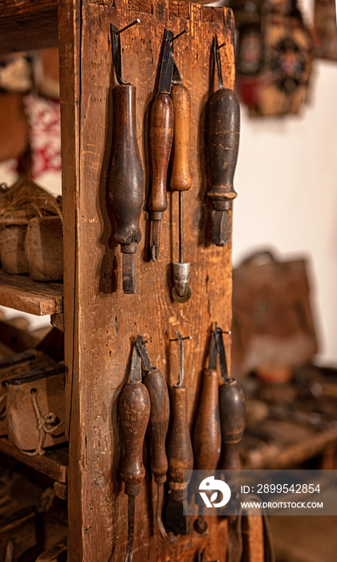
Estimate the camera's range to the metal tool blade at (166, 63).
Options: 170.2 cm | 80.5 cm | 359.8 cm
80.5 cm
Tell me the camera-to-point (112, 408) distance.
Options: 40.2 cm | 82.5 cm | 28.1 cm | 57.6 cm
82.5 cm
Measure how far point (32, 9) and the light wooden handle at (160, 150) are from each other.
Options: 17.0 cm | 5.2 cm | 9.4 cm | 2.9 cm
17.0 cm
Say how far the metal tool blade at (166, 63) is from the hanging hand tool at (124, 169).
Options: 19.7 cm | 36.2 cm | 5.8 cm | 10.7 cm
10.7 cm
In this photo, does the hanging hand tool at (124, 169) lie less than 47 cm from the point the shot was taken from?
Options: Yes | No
No
